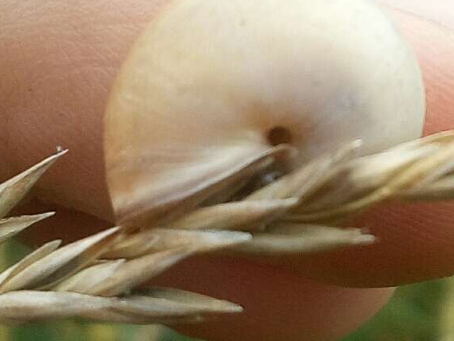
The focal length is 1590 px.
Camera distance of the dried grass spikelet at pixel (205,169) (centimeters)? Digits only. 7.3
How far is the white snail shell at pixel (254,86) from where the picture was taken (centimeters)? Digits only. 7.1
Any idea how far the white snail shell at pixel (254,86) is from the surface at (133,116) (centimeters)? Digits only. 0.6
